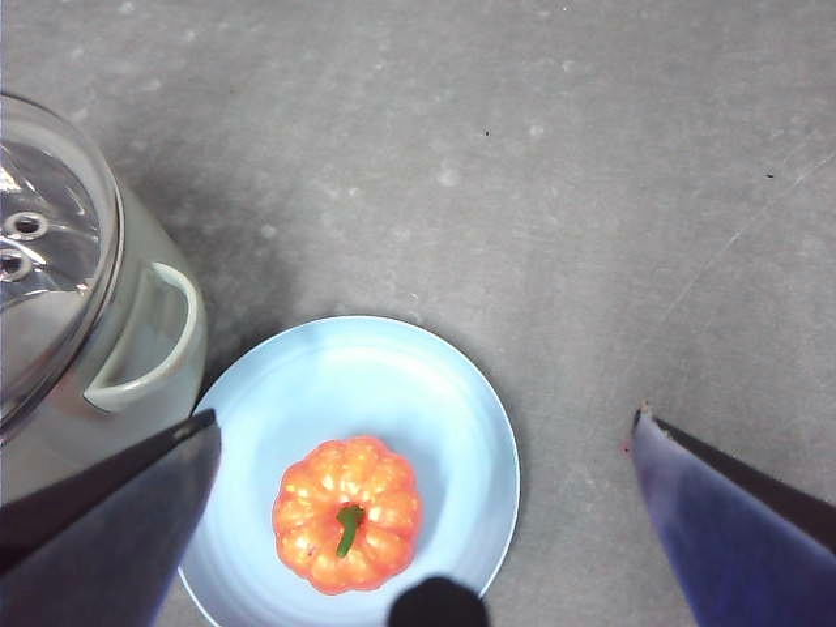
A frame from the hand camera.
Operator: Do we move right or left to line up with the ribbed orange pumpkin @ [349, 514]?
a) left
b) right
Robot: a
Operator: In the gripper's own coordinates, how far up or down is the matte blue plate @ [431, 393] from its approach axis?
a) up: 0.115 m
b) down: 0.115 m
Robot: b
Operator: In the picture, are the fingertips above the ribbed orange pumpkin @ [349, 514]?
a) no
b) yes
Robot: b
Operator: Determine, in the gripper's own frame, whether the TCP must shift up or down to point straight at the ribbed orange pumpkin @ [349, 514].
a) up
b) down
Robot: b
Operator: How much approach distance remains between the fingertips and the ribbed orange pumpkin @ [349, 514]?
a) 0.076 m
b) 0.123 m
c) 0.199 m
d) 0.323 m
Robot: b
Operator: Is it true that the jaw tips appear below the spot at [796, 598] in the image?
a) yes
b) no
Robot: b
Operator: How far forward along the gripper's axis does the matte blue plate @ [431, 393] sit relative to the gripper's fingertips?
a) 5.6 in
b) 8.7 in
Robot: b
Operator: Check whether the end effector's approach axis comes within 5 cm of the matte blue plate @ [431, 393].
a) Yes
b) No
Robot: b
